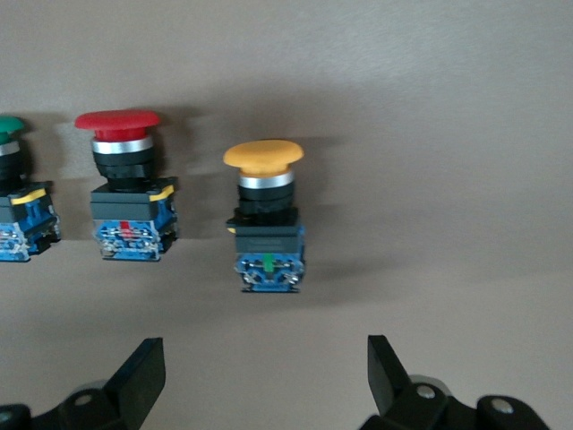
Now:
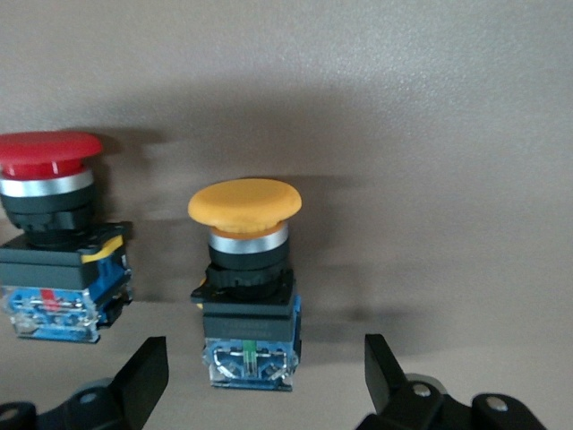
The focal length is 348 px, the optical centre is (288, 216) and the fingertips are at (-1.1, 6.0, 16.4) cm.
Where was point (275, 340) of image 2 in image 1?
[286, 252]
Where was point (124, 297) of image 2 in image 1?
[173, 235]
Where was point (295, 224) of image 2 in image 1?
[299, 172]
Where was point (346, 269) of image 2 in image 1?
[336, 208]
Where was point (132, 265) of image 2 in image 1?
[178, 210]
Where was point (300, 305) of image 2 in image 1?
[303, 231]
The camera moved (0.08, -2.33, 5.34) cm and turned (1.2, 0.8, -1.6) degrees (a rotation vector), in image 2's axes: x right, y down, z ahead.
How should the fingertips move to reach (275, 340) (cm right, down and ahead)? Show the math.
Match in image 1: (286, 252)
Lens distortion: small
With the camera's turn undone = (286, 252) rotated by (-1.2, -0.8, 1.6) degrees = (280, 259)
Disparity in y = 259 - 340 = -81 px
Pixels from centre = 259 - 216 = 43 px
Depth = (focal length * move down - pixels from centre * move ahead) / disparity = (348 * (-2.33) - 43 * 5.34) / (-81) = (-810.84 - 229.62) / (-81) = -1040.46 / (-81) = 12.8 cm
Right of the camera = (x - centre x) * depth / focal length = (275 - 288) * 12.8 / 348 = -0.5 cm
Down from the camera = (y - centre y) * depth / focal length = (340 - 216) * 12.8 / 348 = 4.6 cm
Offset = (right, down, depth) - fingertips = (-0.5, 4.6, 12.8) - (-1.1, 6.0, 16.4) = (0.6, -1.4, -3.6) cm
Would the fingertips close on that exact spot? maybe
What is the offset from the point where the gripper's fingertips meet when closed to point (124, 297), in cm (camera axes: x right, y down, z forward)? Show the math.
Match in image 1: (173, 235)
Lens distortion: small
With the camera's turn undone = (173, 235) rotated by (-1.2, -0.8, 1.6) degrees = (167, 239)
Disparity in y = 239 - 297 = -58 px
Pixels from centre = 239 - 216 = 23 px
Depth = (focal length * move down - pixels from centre * move ahead) / disparity = (348 * (-2.33) - 23 * 5.34) / (-58) = (-810.84 - 122.82) / (-58) = -933.66 / (-58) = 16.1 cm
Right of the camera = (x - centre x) * depth / focal length = (124 - 288) * 16.1 / 348 = -7.6 cm
Down from the camera = (y - centre y) * depth / focal length = (297 - 216) * 16.1 / 348 = 3.7 cm
Offset = (right, down, depth) - fingertips = (-7.6, 3.7, 16.1) - (-1.1, 6.0, 16.4) = (-6.5, -2.3, -0.3) cm
Would the fingertips close on that exact spot? no
